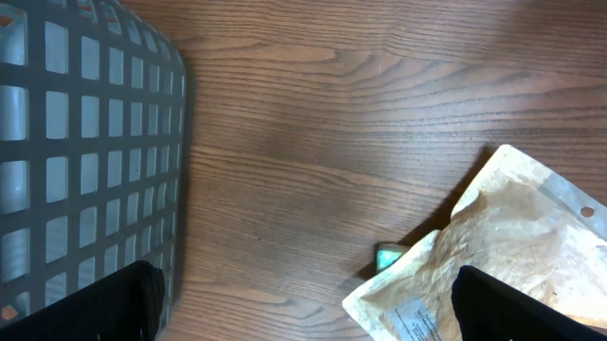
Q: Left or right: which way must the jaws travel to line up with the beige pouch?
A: right
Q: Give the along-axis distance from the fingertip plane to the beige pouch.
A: 12.1 cm
